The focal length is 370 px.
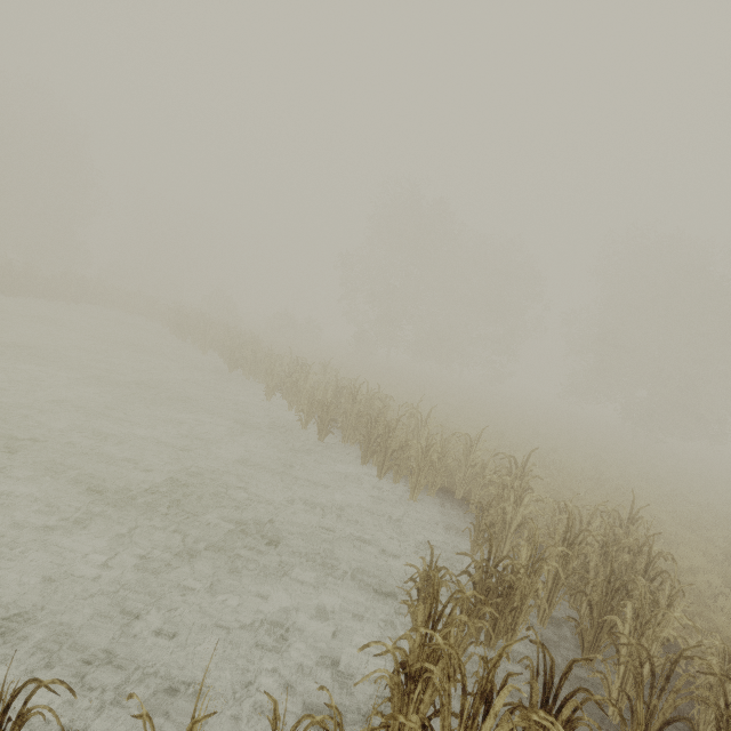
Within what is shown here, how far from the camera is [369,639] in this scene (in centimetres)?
483

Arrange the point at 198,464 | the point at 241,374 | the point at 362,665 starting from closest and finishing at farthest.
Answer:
the point at 362,665 → the point at 198,464 → the point at 241,374

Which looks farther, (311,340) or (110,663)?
(311,340)

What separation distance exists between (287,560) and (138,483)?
350 centimetres

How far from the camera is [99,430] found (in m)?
8.95

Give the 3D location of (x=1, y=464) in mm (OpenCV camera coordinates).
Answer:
(-6722, 1826, 6754)

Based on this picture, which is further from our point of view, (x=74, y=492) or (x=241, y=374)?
(x=241, y=374)

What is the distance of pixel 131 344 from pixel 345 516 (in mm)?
16455

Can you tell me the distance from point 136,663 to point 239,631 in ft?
3.57

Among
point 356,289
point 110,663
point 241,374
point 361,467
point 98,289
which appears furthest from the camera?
point 356,289

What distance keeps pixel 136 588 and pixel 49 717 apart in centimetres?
160

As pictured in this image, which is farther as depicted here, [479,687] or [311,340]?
[311,340]

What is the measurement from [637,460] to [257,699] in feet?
78.1

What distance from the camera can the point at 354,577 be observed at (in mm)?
5938

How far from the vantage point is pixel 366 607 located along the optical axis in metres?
5.38

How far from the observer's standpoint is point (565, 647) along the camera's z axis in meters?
5.50

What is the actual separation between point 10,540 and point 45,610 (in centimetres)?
159

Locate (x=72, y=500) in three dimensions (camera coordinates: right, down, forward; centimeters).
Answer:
(-499, 231, 623)

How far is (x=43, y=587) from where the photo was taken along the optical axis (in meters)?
4.50

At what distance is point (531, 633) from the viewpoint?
562cm

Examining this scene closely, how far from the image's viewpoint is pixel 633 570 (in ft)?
19.0

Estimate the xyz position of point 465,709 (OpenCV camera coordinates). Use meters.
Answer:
(0.76, 2.61, 2.78)
